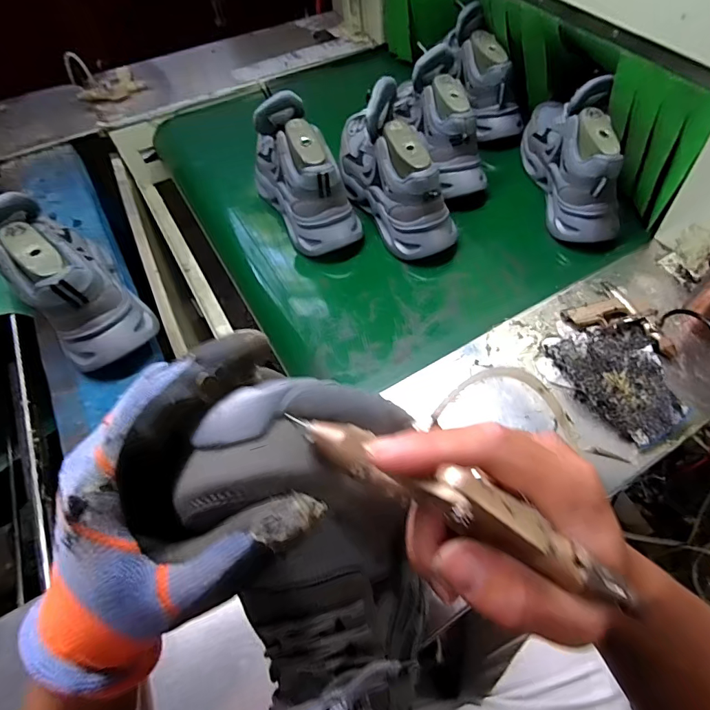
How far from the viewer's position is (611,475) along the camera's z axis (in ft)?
1.439

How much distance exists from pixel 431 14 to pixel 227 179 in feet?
1.724

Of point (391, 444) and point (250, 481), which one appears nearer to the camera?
point (391, 444)

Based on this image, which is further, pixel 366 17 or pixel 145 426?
pixel 366 17

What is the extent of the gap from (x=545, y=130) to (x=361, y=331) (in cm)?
47.0

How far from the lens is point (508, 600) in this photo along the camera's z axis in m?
0.139

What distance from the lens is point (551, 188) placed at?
69.3 centimetres

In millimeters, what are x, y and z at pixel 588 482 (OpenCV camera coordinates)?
(88, 48, 154)

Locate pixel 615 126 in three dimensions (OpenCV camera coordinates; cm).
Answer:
(39.3, -34.3, 62.3)

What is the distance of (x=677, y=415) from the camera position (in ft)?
1.461

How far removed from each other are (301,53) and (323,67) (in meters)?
0.104

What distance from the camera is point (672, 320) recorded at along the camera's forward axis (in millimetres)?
536

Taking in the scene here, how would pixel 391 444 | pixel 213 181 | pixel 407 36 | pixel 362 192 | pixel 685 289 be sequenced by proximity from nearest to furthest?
pixel 391 444, pixel 685 289, pixel 362 192, pixel 213 181, pixel 407 36

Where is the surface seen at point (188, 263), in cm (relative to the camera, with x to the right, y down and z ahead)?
(-31.1, -17.7, 91.0)

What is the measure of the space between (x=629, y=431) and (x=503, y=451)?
39.2 cm

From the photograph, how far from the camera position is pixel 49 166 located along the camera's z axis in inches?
35.60

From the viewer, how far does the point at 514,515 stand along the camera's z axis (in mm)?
134

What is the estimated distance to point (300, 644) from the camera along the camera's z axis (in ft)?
0.677

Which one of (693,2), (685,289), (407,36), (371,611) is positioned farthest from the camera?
(407,36)

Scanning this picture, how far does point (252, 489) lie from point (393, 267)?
1.839 ft

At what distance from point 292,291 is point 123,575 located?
1.820 ft

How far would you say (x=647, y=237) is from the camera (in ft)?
2.105
